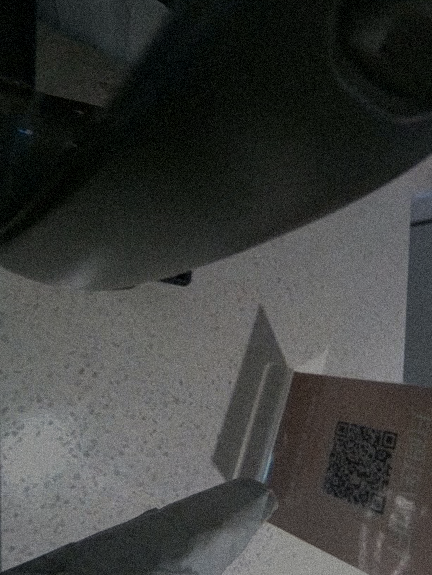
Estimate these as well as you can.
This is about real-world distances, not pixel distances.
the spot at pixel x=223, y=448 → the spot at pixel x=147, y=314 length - 95 millimeters.
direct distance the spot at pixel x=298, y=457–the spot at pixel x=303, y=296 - 105 millimeters.
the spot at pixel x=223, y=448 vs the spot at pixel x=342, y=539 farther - The spot at pixel x=223, y=448.
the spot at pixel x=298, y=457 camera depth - 275 millimeters.
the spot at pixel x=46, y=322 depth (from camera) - 220 millimeters.
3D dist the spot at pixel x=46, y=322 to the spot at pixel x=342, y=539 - 188 millimeters.
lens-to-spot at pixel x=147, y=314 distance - 251 millimeters.
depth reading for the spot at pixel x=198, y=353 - 265 millimeters.
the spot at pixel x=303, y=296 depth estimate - 316 millimeters.
